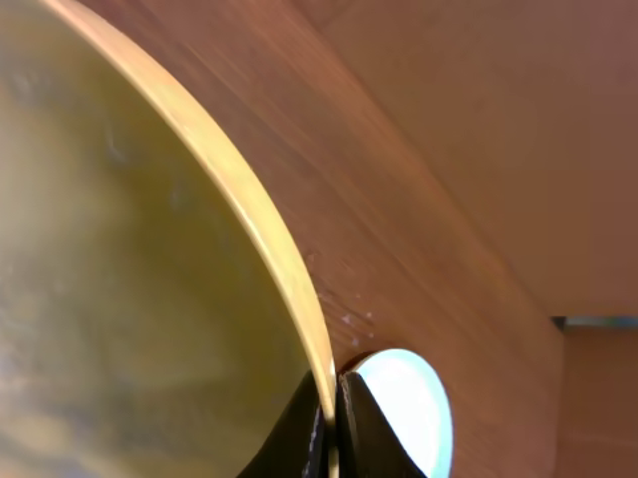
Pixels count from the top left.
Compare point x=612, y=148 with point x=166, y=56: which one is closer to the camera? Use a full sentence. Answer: Of point x=612, y=148 and point x=166, y=56, nearest the camera position is point x=166, y=56.
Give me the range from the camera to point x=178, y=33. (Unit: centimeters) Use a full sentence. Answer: Along the camera's viewing axis, point x=178, y=33 is 37.6 cm out.
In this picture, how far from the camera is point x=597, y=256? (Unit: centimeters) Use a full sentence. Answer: Point x=597, y=256 appears at a camera distance of 63.2 cm.
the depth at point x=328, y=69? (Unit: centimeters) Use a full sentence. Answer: Point x=328, y=69 has a depth from the camera of 50.2 cm.
